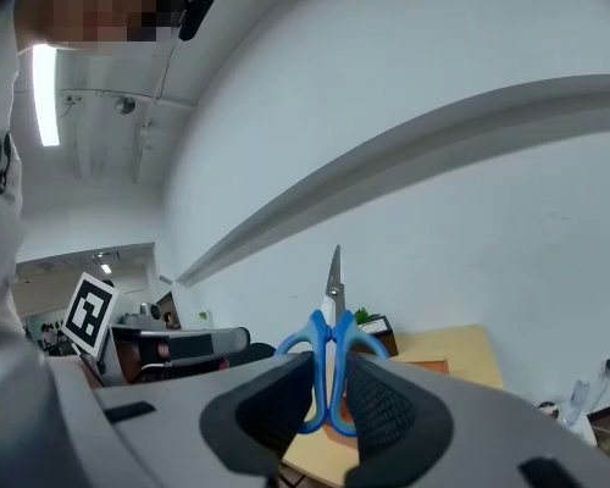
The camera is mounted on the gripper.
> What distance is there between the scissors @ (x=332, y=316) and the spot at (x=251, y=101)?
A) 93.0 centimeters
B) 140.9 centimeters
B
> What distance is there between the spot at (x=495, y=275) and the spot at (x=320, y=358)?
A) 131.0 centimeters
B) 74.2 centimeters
B
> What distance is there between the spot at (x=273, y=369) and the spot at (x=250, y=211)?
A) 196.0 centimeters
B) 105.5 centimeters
B
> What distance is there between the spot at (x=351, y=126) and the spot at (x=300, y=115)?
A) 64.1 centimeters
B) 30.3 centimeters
B
